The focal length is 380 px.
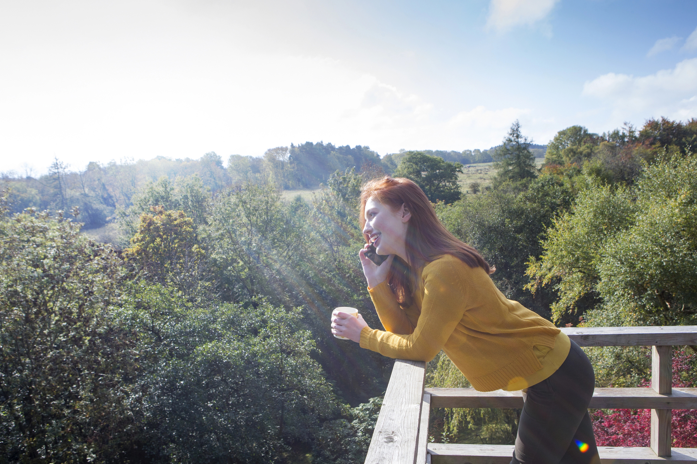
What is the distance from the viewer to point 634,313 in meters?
11.5

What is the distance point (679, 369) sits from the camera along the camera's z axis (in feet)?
27.2

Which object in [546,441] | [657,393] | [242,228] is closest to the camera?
[546,441]

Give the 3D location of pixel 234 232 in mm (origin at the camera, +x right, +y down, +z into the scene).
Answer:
(-6973, 4, 23075)

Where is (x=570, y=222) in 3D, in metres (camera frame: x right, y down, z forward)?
(9.91, -0.43, 17.30)

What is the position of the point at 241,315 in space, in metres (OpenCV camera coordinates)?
(-3.06, 2.36, 10.74)

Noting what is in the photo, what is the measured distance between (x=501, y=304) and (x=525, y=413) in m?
0.47

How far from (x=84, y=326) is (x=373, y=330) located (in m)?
9.72

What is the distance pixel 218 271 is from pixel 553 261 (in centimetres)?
1564

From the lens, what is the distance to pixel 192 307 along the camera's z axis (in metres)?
11.1

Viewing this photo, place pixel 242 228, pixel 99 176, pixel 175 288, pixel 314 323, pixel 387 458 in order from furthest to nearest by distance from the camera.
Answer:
1. pixel 99 176
2. pixel 242 228
3. pixel 314 323
4. pixel 175 288
5. pixel 387 458

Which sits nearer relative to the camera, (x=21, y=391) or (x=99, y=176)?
(x=21, y=391)

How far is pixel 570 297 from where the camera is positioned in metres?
15.6

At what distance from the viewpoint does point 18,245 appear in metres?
10.0

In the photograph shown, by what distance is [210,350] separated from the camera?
28.2ft

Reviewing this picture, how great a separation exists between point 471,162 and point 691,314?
62.4m

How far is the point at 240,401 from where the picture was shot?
8918mm

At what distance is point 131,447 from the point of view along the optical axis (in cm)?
934

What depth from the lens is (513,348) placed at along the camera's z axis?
142cm

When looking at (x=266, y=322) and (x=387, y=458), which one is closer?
(x=387, y=458)

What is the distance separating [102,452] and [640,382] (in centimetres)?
1270

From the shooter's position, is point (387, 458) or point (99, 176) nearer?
point (387, 458)

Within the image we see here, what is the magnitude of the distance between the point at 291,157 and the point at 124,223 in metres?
24.1
